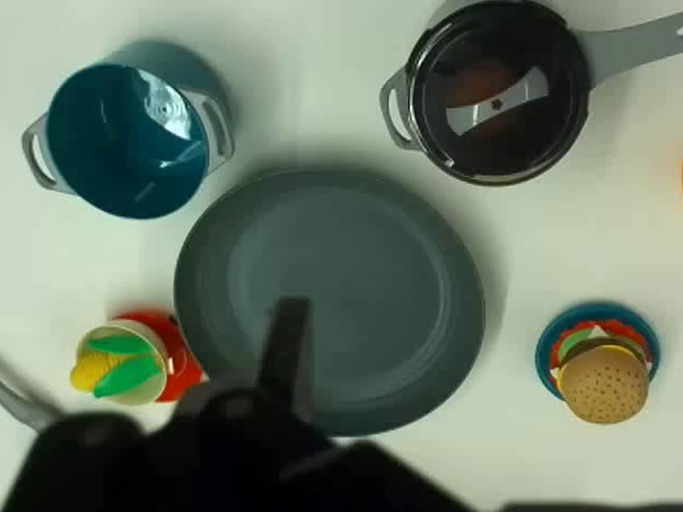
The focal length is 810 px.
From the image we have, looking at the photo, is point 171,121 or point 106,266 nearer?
point 171,121

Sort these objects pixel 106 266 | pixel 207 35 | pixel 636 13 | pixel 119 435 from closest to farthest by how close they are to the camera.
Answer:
pixel 119 435 < pixel 636 13 < pixel 207 35 < pixel 106 266

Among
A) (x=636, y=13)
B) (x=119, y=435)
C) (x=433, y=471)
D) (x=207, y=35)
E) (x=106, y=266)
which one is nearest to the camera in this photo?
(x=119, y=435)

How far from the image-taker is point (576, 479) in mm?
739

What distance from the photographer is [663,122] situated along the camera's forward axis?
575 mm

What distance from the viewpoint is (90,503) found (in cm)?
9.7

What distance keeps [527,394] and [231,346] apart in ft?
0.85

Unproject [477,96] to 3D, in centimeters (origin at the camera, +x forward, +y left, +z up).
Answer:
(49.7, -8.5, 10.0)

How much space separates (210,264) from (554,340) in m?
0.29

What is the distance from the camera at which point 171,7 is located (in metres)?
0.59

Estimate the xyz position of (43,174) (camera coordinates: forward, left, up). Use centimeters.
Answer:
(57.7, 21.0, 5.8)

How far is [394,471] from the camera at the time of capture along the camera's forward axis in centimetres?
9.5

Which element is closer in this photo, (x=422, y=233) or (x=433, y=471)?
(x=422, y=233)

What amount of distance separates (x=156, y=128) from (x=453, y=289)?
268mm

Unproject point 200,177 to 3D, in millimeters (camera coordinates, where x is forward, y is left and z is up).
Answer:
(568, 98, 56)

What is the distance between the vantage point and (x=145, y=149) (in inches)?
25.27

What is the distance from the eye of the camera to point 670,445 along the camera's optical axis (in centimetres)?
70.6

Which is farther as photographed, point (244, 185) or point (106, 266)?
point (106, 266)

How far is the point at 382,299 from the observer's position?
26.42 inches

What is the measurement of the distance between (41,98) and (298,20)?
21.8 cm

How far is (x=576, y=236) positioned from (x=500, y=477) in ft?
0.84

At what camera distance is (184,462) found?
114 millimetres

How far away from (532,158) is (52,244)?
1.379 ft
